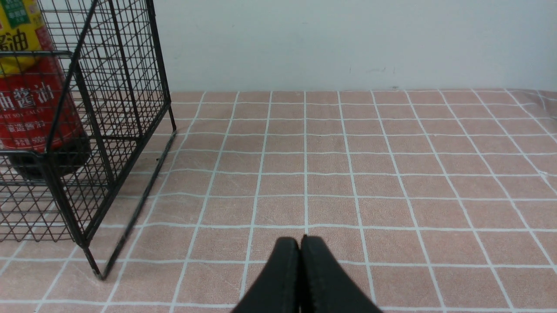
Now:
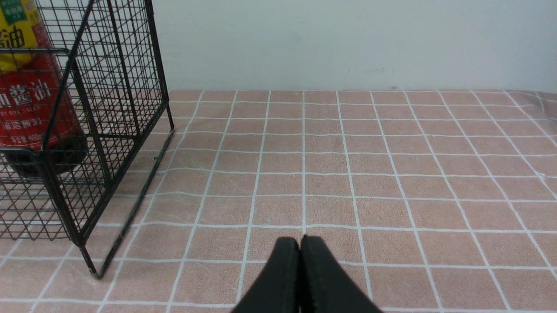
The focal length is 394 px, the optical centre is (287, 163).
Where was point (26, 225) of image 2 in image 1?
[30, 227]
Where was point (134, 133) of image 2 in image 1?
[136, 134]
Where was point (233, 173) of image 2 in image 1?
[235, 174]
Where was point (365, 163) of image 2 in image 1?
[367, 163]
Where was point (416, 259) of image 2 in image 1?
[418, 258]
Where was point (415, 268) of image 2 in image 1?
[417, 267]
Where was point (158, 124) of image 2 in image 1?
[160, 125]
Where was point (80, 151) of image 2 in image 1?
[83, 152]
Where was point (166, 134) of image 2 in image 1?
[169, 135]
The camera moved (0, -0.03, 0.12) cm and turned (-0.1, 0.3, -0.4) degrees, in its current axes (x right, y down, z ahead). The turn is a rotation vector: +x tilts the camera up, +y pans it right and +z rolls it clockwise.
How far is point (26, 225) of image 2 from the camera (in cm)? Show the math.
Match in image 1: (30, 227)
Lens distortion: small
Corrected for the turn = (30, 227) rotated by (0.1, -0.3, 0.4) degrees = (27, 225)
Shift in x = 27 - 26 = 1 px, too small to triangulate
Depth by eye ≈ 37.5 cm
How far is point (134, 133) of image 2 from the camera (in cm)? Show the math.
Match in image 1: (136, 134)
Lens distortion: small
Corrected for the turn = (136, 134) rotated by (0.1, -0.3, 0.4) degrees = (134, 132)
Shift in y = 132 - 133 = -1 px, too small to triangulate
Depth by eye ≈ 41.9 cm
